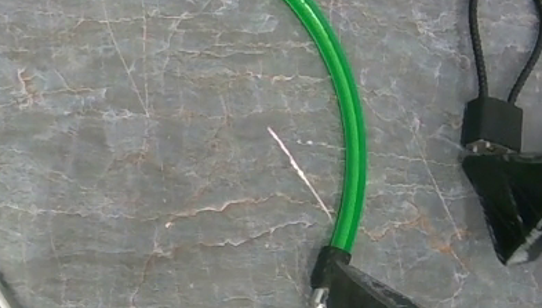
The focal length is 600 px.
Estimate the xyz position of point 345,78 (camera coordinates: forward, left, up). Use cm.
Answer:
(38.7, -4.3, 4.6)

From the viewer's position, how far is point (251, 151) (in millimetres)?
365

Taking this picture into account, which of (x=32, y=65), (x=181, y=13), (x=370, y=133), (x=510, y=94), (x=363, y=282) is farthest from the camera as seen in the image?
(x=510, y=94)

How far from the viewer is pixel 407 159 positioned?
40.3 centimetres

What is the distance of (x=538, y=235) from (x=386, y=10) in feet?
0.564

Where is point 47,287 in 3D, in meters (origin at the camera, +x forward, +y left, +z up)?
(0.304, 0.120, -0.072)

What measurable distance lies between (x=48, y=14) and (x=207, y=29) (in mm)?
95

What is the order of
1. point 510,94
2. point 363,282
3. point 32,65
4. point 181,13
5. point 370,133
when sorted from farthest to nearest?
point 510,94
point 370,133
point 181,13
point 32,65
point 363,282

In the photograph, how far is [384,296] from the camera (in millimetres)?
123

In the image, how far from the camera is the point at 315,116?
0.385 meters

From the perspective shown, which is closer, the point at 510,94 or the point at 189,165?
the point at 189,165

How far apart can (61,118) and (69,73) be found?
0.088 ft

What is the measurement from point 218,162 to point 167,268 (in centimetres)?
7.0

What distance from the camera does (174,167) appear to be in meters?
0.345

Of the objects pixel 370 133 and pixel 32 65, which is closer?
pixel 32 65

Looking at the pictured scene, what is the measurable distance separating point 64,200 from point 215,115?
104 mm

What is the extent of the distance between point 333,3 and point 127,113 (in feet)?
0.511

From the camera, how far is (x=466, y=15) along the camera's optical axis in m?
0.445

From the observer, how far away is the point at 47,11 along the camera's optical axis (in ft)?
1.106

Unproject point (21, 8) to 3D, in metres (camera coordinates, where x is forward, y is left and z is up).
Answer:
(0.332, 0.143, 0.084)

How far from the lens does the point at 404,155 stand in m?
0.403

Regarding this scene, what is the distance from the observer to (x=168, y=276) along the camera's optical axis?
1.081 ft

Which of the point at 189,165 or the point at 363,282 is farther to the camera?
the point at 189,165
